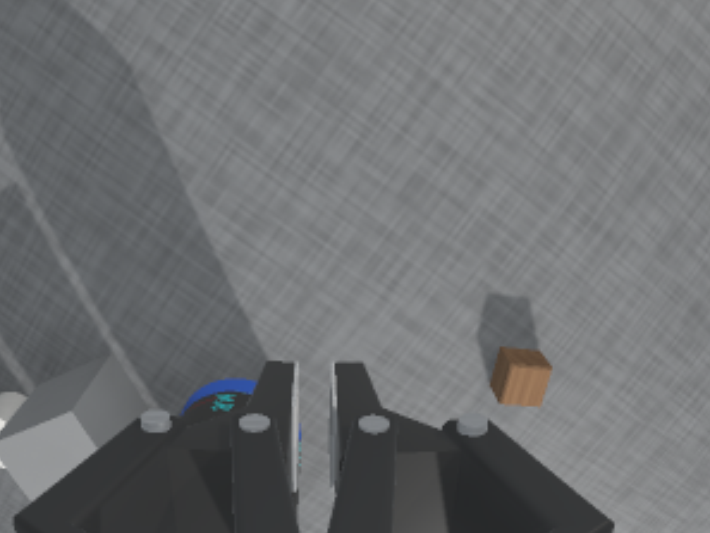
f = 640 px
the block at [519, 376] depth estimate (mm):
326
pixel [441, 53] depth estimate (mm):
298
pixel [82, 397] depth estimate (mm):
284
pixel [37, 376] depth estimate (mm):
338
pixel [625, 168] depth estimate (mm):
321
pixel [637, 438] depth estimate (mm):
374
